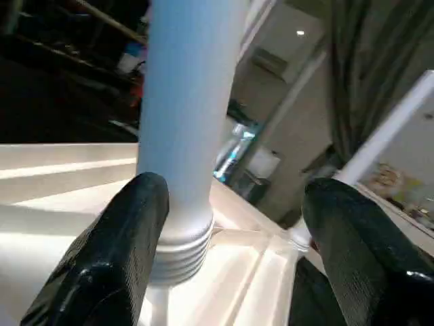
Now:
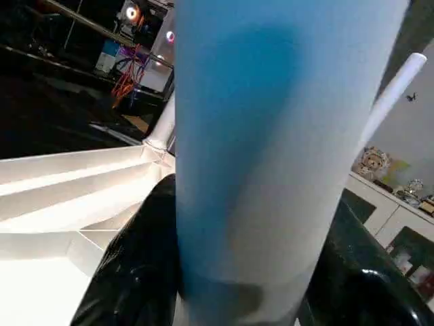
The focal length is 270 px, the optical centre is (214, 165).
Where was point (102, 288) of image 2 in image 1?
on the gripper
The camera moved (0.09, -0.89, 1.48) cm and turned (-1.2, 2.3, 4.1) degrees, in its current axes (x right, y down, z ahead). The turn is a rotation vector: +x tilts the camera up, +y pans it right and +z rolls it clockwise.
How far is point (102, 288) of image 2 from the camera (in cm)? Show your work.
In image 1: it moves with the camera, so can't triangulate
Depth: about 5.7 cm
